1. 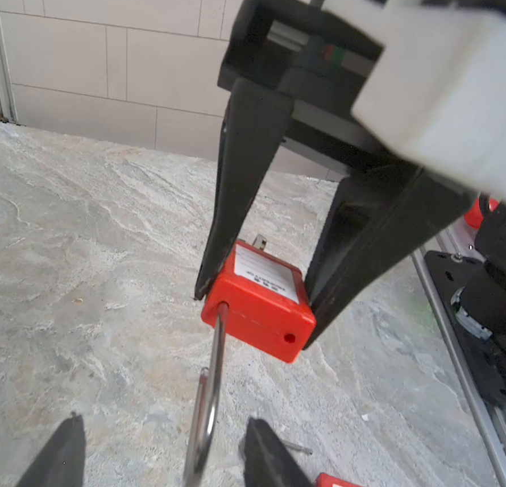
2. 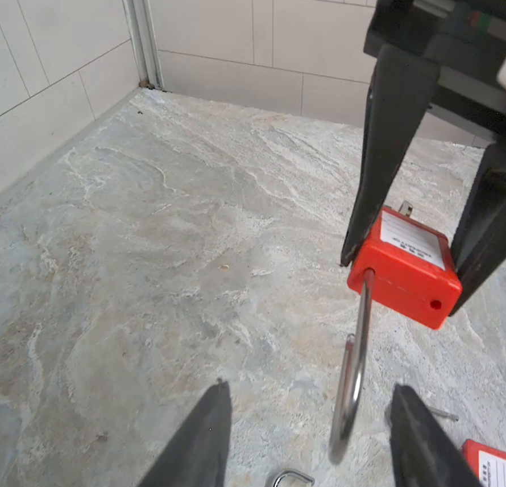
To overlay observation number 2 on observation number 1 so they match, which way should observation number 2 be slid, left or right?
Left.
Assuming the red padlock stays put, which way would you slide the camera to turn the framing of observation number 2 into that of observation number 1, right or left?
Right.
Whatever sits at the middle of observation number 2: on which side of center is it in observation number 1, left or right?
Left.
